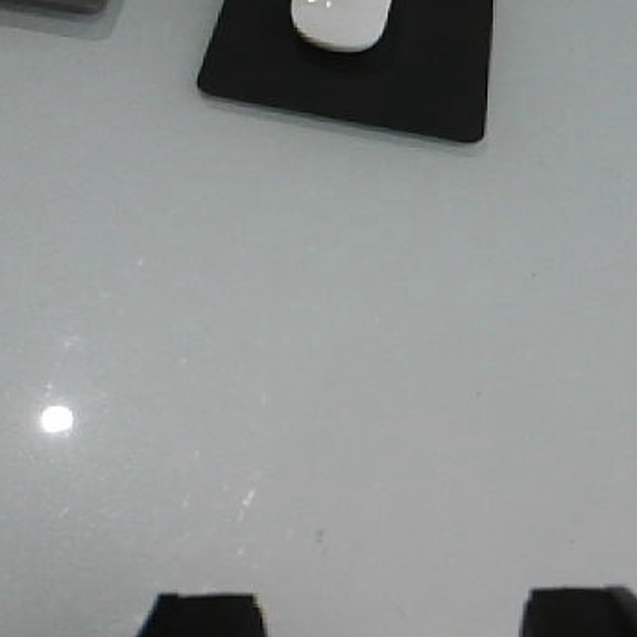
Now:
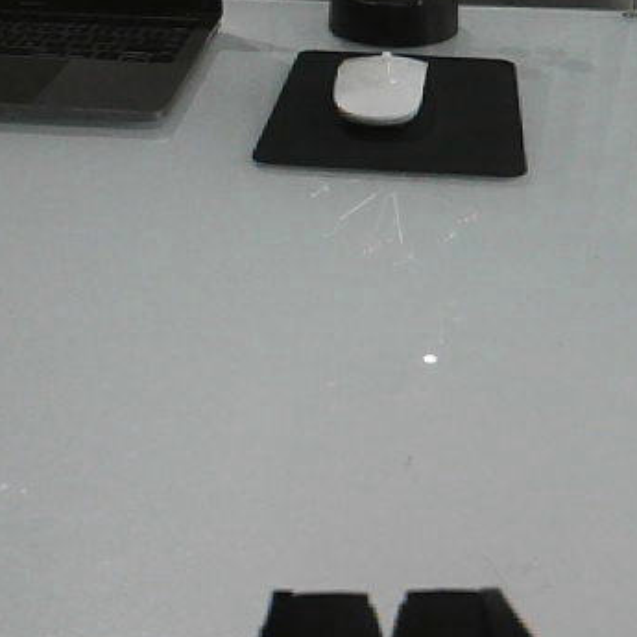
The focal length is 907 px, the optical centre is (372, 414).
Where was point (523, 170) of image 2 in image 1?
[482, 133]
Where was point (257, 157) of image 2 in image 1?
[201, 85]
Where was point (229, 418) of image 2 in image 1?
[157, 471]
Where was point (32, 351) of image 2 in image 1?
out of view
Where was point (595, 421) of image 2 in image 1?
[498, 497]
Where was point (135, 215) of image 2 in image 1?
[67, 166]
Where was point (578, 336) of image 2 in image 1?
[500, 384]
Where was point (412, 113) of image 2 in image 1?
[374, 39]
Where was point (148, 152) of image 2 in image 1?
[82, 63]
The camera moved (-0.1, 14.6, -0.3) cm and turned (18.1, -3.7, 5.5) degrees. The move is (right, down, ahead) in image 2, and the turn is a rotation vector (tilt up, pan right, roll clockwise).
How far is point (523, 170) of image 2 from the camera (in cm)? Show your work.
In image 1: (482, 133)
Lens distortion: small
Corrected for the turn = (482, 133) rotated by (-18.1, 3.7, -5.5) degrees = (523, 415)
Disparity in y = 415 − 170 = 245 px
Pixels from centre = 415 − 414 = 1 px
Depth = (focal length × move down − pixels from centre × move ahead) / disparity = (907 × 14.6 − 1 × (-0.3)) / 245 = (13242.2 − (-0.3)) / 245 = 13242.5 / 245 = 54.1 cm
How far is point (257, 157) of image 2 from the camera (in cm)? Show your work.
In image 1: (201, 85)
Lens distortion: small
Corrected for the turn = (201, 85) rotated by (-18.1, 3.7, -5.5) degrees = (254, 400)
Disparity in y = 400 − 157 = 243 px
Pixels from centre = 400 − 414 = -14 px
Depth = (focal length × move down − pixels from centre × move ahead) / disparity = (907 × 14.6 − (-14) × (-0.3)) / 243 = (13242.2 − 4.2) / 243 = 13238 / 243 = 54.5 cm
